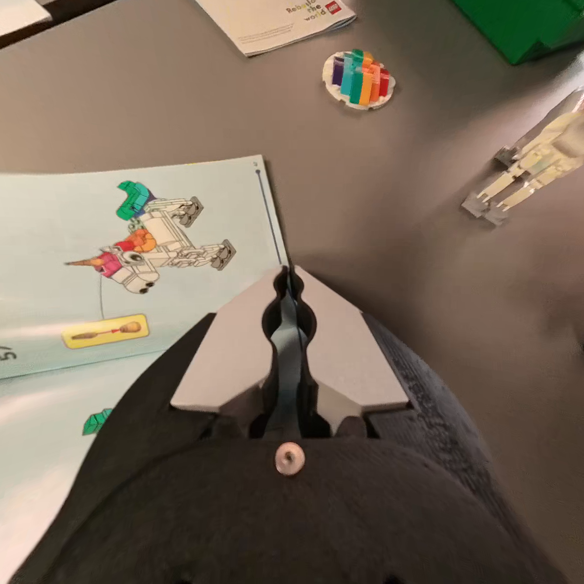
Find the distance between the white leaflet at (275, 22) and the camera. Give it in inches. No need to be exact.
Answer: I'd estimate 9 inches.
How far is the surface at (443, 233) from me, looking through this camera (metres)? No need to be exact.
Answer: Somewhere near 0.18 metres.
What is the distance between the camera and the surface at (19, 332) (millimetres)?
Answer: Roughly 119 millimetres from the viewpoint.
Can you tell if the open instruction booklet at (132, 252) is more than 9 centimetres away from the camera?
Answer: Yes.
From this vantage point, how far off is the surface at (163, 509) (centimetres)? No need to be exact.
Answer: It's roughly 4 centimetres from the lens.
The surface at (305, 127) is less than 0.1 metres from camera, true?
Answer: No.
